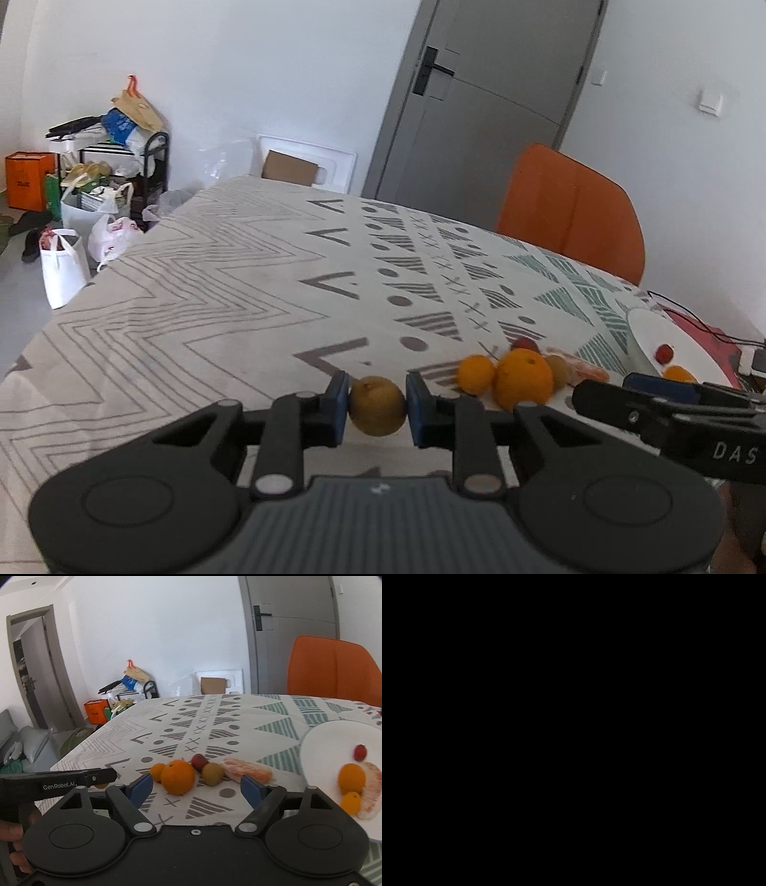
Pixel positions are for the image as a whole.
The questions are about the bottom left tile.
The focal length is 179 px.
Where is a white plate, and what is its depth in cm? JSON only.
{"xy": [325, 740], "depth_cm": 19.8}
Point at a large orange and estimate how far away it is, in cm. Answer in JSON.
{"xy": [178, 776], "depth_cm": 19.3}
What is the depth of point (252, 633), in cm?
128.5
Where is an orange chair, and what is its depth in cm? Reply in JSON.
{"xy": [334, 671], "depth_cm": 50.6}
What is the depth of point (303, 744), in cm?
18.5
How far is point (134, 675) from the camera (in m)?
1.698
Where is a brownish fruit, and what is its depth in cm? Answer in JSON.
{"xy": [211, 773], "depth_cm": 20.2}
